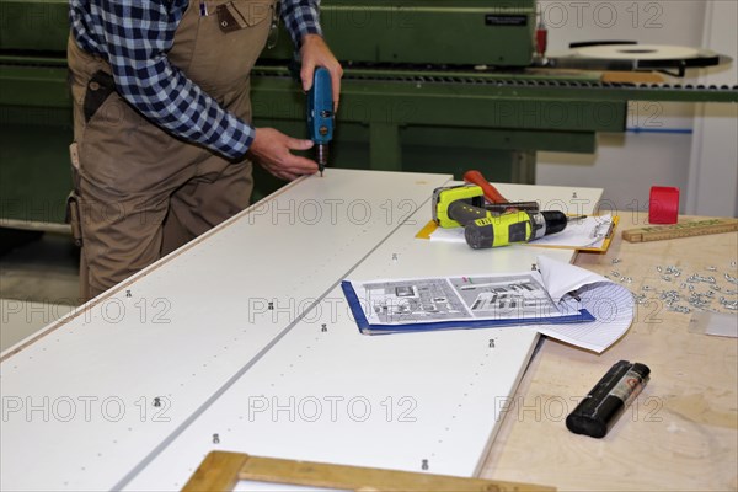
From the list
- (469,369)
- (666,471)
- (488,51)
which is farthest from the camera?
(488,51)

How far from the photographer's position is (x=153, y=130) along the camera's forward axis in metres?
2.14

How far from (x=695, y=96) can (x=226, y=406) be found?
6.22ft

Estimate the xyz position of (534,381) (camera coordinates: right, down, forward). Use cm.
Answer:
(25, 20, 137)

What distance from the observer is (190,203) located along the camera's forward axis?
2404 mm

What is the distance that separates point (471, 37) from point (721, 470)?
6.26 ft

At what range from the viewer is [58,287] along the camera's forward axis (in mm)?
3830

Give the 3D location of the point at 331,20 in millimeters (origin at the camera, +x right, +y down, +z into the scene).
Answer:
(-118, -711, 2904)

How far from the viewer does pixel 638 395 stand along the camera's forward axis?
1.32 m

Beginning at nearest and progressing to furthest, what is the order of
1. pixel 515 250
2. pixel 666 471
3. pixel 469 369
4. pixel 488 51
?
pixel 666 471 → pixel 469 369 → pixel 515 250 → pixel 488 51

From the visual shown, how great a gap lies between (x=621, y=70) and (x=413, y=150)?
28.2 inches

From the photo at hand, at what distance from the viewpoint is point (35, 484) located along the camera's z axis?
1.08m

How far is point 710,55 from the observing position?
3.03 metres

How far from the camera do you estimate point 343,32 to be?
291cm

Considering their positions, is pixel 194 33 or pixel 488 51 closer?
pixel 194 33

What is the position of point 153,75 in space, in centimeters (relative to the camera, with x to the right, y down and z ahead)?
(-44, -35, 190)

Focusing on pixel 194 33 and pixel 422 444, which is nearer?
pixel 422 444

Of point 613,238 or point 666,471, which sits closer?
point 666,471

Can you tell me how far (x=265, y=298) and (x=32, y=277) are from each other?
264 centimetres

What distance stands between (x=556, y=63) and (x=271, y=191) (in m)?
1.06

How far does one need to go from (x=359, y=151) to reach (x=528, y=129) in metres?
0.60

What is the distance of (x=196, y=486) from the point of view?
105cm

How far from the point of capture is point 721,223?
203 centimetres
